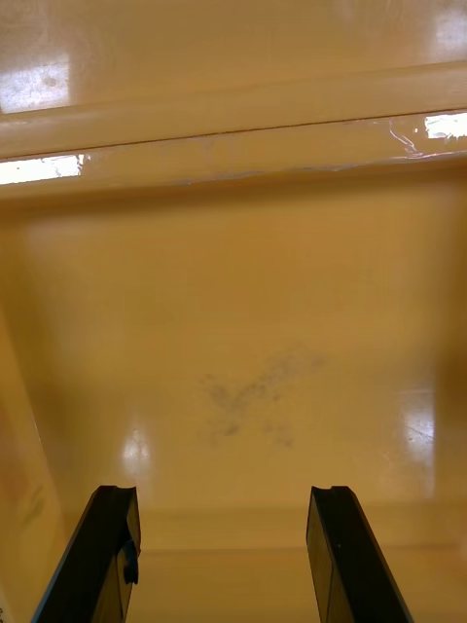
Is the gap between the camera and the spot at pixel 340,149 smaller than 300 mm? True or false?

True

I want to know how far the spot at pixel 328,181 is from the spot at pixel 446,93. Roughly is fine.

~75 mm

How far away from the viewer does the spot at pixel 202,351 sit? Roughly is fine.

~242 mm

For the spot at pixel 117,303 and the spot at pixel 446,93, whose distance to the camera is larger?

The spot at pixel 117,303

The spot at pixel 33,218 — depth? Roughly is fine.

~221 mm

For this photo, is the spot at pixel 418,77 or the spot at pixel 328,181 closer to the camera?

The spot at pixel 418,77

